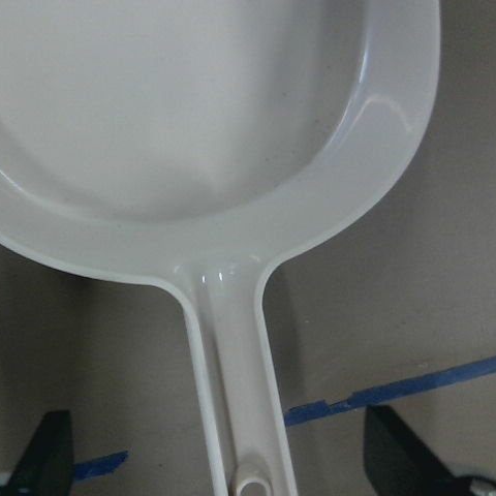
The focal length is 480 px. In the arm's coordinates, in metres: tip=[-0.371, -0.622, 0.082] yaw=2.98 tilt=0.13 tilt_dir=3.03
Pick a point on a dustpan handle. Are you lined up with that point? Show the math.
Dustpan handle: pixel (242, 413)
Spot straight below the gripper: (205, 399)
Error right in the image ≈ 0.014 m
Error up in the image ≈ -0.007 m
Image right, in the arm's axes = (cos(yaw), sin(yaw)) = (cos(2.98), sin(2.98)) = (-0.987, 0.161)
Image up, in the arm's axes = (-sin(yaw), cos(yaw)) = (-0.161, -0.987)
Move = error right * image right + error up * image up = 0.014 * (-0.987, 0.161) + (-0.007) * (-0.161, -0.987) = (-0.013, 0.009) m
Target = tip + move = (-0.371, -0.622) + (-0.013, 0.009) = (-0.384, -0.613) m
Length of the move = sqrt((-0.013)^2 + 0.009^2) = 0.016 m
Lined up (within 0.02 m)? 0.016 < 0.02, so yes
